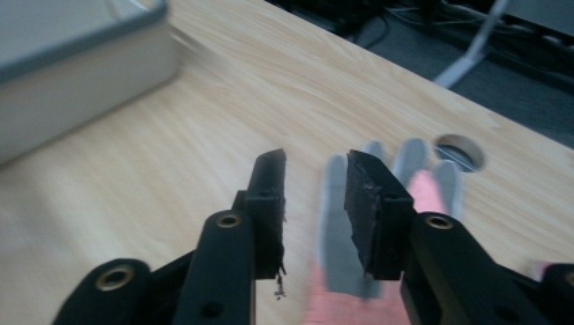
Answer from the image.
Ranking the glove near column 339, row 230 and the spot at pixel column 224, row 146 by distance from the camera, which comes out farther?
The spot at pixel column 224, row 146.
Could you check if the spot at pixel column 141, row 54 is closer to the camera than 10cm?
no
dist the spot at pixel column 524, row 64 to the glove near column 339, row 230?
The distance is about 168.6cm.
What's the depth to the spot at pixel column 84, row 134?
Depth: 30.1cm.
